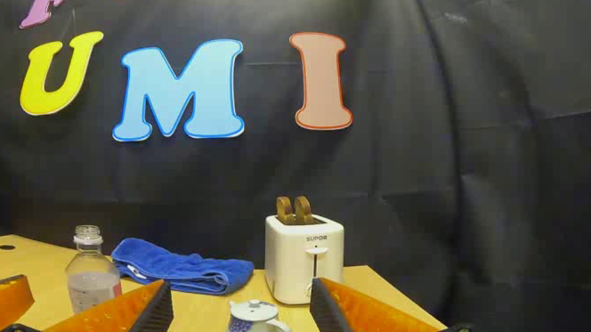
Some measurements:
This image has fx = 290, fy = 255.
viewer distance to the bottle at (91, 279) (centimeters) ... 19.8
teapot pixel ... (254, 328)
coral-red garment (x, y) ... Not found.
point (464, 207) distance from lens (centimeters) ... 62.7
